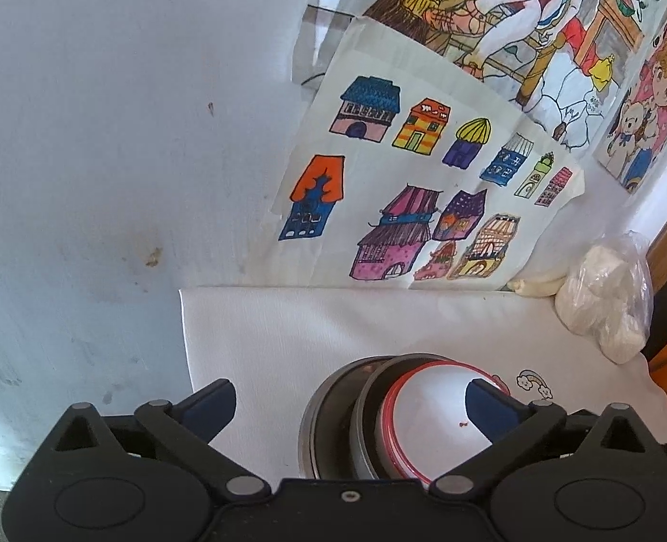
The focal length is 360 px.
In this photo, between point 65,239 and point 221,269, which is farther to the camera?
point 221,269

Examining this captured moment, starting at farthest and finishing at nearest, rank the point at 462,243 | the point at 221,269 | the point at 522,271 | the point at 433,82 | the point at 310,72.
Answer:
the point at 522,271, the point at 462,243, the point at 221,269, the point at 433,82, the point at 310,72

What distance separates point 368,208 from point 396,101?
3.80 inches

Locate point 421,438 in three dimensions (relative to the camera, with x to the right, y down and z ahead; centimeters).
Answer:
(4.8, 9.2, 17.9)

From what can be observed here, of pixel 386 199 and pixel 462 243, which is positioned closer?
pixel 386 199

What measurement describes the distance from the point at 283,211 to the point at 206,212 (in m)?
0.059

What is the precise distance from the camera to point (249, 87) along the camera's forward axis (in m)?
0.196

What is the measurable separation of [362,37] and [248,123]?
92mm

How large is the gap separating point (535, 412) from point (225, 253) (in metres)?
0.245

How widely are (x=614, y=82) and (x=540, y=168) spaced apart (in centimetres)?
16.0

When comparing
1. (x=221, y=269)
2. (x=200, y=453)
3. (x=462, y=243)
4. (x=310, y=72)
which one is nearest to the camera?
(x=200, y=453)

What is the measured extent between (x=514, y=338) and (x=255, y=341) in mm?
314

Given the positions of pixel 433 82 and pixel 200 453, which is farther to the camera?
pixel 433 82

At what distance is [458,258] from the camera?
391mm

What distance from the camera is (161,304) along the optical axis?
284 millimetres

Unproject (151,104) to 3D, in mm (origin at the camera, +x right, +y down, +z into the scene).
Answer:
(-110, -102, 179)

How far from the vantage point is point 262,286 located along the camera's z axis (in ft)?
1.018

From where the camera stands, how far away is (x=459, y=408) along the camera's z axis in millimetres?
197

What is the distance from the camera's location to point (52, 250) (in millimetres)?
208

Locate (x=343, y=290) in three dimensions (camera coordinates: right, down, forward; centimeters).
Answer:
(1.0, 1.9, 34.3)

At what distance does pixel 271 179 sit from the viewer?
247mm

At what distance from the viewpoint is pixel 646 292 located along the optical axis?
0.388 metres

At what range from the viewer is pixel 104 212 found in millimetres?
211
